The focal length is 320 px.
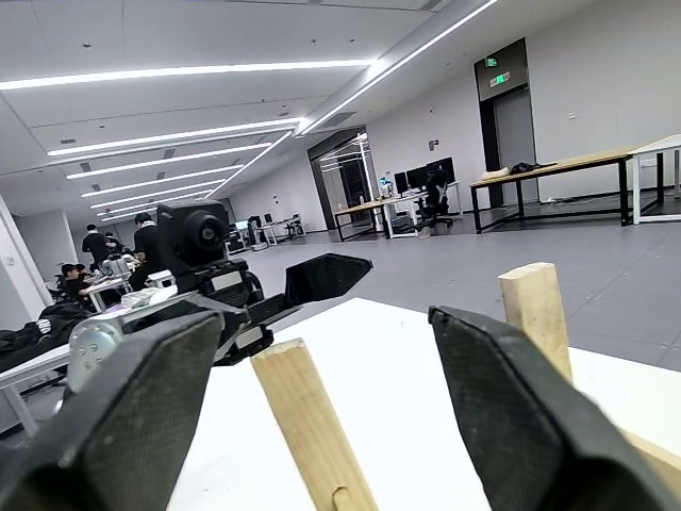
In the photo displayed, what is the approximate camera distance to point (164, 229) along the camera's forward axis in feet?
0.690

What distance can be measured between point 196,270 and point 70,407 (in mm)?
164

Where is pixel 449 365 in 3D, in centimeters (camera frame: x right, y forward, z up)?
(3.1, 8.7, -2.2)

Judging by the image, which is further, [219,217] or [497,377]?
[219,217]

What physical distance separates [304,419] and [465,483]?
0.674 ft

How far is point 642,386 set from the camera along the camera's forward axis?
0.339 m

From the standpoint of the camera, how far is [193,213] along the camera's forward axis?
218 mm

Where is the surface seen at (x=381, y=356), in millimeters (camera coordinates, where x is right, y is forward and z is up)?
(81, 554, -123)

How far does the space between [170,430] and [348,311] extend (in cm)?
71.5

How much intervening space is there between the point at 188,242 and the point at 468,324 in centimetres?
19.1

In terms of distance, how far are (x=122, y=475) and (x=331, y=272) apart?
16.5 cm

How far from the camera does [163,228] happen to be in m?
0.210

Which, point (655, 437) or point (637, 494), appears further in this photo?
point (655, 437)

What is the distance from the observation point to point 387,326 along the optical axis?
0.650m

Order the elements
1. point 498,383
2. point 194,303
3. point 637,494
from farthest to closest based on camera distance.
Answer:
point 194,303, point 498,383, point 637,494

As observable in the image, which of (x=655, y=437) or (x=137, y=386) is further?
(x=655, y=437)

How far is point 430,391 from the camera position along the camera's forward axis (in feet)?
1.408

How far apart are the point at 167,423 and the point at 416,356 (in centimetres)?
48.8

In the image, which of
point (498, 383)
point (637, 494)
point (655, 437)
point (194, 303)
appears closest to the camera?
point (637, 494)

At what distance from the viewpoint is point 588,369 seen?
0.384m

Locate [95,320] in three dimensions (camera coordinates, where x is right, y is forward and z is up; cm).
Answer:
(-15.8, 21.3, -2.4)

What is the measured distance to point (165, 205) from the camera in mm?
217

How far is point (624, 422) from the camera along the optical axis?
0.311m
